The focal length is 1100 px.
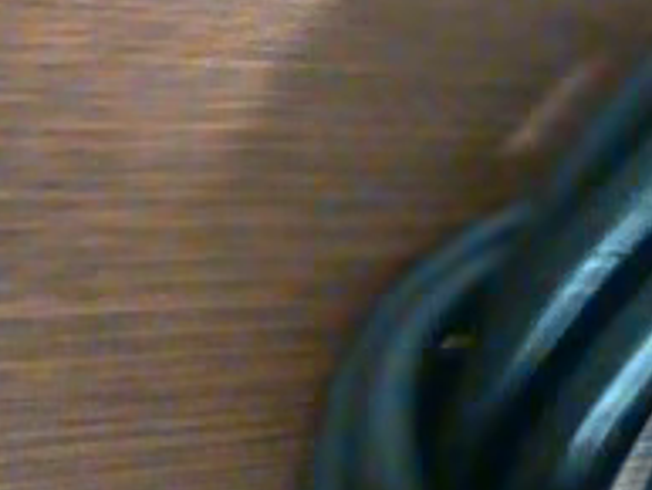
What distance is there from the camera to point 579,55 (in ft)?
0.37

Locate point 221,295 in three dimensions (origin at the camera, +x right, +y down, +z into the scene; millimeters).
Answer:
(-9, 5, 108)

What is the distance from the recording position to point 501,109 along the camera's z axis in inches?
4.38

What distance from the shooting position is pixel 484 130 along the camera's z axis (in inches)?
4.38

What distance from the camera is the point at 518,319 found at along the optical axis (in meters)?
0.09

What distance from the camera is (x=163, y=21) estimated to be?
106mm

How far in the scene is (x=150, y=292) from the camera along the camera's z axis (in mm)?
107

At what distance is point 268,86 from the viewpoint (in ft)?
0.35

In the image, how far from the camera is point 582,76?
0.369 ft

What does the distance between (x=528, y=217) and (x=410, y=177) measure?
0.02m

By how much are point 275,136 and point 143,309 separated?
0.80 inches

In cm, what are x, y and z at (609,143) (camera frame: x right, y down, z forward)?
(2.5, -0.9, 9.5)

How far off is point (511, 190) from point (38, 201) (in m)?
0.04

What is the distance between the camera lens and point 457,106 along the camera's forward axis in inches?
4.35

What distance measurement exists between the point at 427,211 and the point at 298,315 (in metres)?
0.02

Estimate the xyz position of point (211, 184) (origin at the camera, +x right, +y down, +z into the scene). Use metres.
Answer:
(-0.010, -0.006, 0.107)
